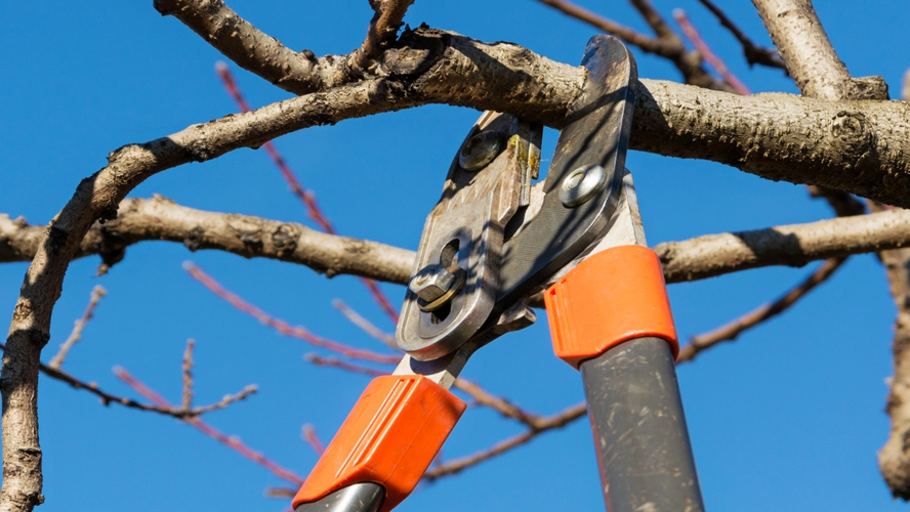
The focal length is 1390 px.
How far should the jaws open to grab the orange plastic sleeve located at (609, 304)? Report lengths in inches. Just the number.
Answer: 1.3
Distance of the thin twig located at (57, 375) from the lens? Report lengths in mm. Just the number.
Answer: 593
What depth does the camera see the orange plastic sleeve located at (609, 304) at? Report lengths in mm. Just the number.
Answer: 382
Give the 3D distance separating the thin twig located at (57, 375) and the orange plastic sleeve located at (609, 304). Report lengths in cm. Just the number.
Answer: 29.8
